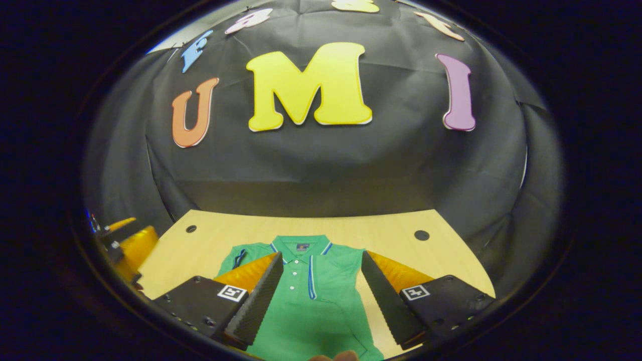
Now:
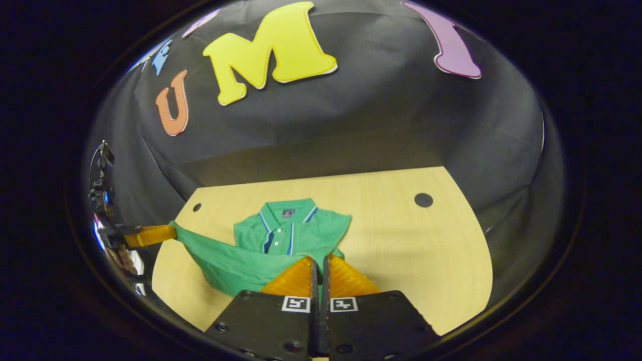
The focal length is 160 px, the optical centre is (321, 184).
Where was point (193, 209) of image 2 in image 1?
[187, 230]
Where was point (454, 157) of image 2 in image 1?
[443, 200]
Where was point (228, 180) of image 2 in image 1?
[231, 209]
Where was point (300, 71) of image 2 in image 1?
[340, 117]
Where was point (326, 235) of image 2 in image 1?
[345, 265]
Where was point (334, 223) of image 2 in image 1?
[350, 256]
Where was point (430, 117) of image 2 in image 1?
[431, 167]
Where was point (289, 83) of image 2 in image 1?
[327, 126]
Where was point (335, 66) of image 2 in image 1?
[370, 118]
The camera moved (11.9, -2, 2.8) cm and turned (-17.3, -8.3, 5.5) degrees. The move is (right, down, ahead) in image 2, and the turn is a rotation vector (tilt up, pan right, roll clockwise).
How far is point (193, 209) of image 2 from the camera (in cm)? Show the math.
In image 1: (187, 230)
Lens distortion: too large to triangulate
Depth ≈ 54.0 cm
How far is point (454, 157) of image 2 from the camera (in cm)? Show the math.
In image 1: (443, 200)
Lens distortion: too large to triangulate
Depth ≈ 38.6 cm
